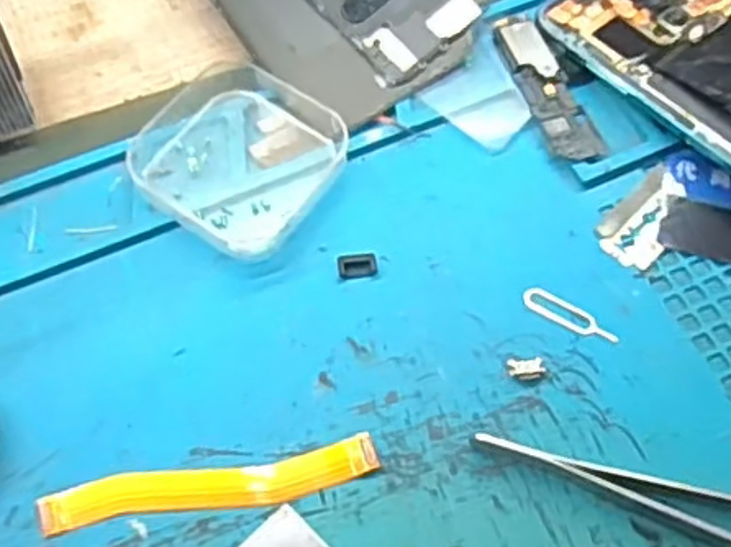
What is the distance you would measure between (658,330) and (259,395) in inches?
5.20

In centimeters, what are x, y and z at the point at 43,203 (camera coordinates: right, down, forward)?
(-11.4, -2.5, 32.3)

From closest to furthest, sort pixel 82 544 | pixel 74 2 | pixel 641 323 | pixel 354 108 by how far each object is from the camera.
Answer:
1. pixel 82 544
2. pixel 641 323
3. pixel 354 108
4. pixel 74 2

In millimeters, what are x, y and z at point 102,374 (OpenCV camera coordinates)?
(-84, 32, 289)

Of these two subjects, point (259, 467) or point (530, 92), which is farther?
point (530, 92)

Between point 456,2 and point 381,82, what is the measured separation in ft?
0.143

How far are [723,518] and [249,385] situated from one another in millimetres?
149

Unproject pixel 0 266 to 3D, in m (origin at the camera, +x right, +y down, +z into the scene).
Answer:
(-0.124, -0.003, 0.309)

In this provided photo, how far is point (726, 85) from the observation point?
0.328m

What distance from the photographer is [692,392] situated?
29.3 centimetres

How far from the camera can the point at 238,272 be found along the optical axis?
30.8 centimetres

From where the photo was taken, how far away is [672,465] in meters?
0.281

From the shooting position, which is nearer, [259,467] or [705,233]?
[259,467]

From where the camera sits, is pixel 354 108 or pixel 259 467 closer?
pixel 259 467

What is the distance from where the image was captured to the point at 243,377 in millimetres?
293

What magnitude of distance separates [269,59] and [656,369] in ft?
0.576

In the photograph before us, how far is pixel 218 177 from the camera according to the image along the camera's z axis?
1.064 ft

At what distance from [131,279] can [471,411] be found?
0.397 feet

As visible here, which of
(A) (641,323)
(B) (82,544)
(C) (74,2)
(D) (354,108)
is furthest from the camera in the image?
(C) (74,2)

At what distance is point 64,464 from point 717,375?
0.207 metres

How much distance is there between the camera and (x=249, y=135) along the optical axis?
336 mm

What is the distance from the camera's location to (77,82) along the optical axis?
1.164ft

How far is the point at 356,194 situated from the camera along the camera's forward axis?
0.323 metres
